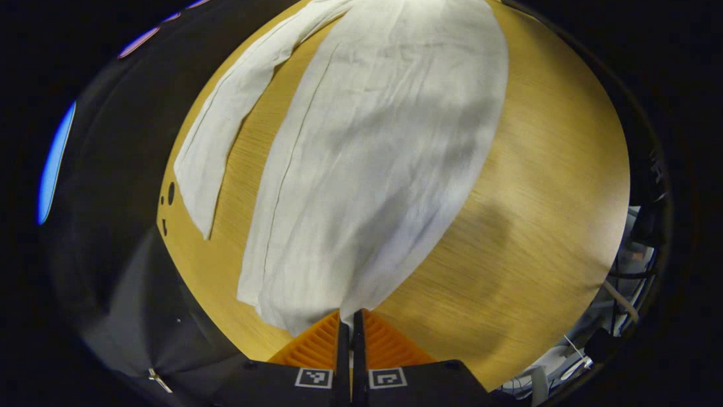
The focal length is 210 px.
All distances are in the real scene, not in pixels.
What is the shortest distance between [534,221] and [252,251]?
0.816ft

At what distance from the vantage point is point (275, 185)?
0.603 ft

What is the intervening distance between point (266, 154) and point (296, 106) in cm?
6.7

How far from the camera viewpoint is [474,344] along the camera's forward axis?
106 mm

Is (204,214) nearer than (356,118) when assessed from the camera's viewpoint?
No

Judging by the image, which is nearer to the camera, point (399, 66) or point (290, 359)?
point (290, 359)

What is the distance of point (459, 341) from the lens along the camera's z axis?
0.368 feet

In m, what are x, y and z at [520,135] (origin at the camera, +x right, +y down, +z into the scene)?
(0.115, -0.060, 0.113)

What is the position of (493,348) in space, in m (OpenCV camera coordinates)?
(0.105, 0.121, 0.099)

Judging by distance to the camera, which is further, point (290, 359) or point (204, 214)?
point (204, 214)

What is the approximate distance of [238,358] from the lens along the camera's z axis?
0.367 metres

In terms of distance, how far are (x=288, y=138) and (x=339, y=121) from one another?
54 mm

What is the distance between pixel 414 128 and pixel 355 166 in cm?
5.2

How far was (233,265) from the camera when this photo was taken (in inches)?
8.46

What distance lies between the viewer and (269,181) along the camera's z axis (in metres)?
0.187

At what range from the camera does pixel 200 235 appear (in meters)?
0.258

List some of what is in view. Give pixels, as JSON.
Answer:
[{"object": "wooden table", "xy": [544, 197]}]

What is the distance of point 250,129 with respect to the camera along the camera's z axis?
0.749 ft
